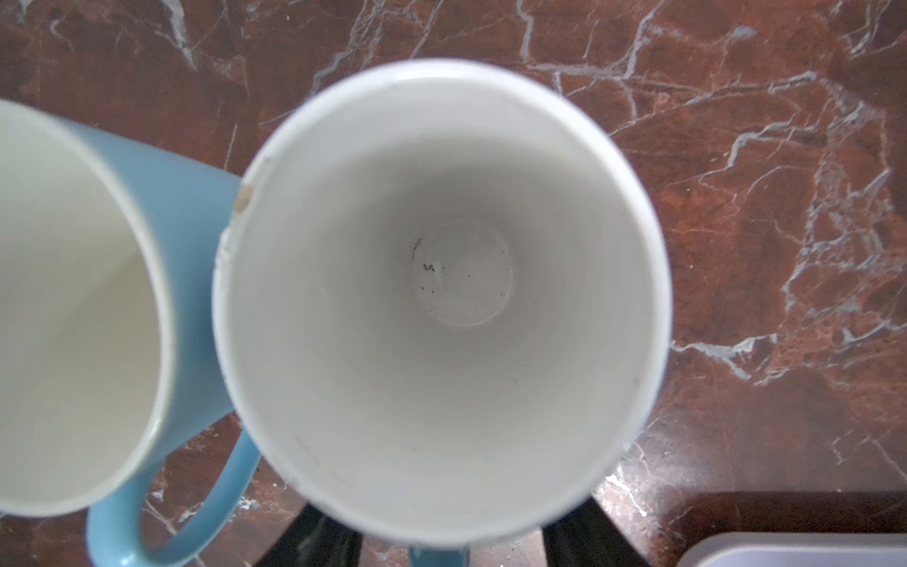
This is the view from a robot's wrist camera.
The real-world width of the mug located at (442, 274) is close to 77 mm.
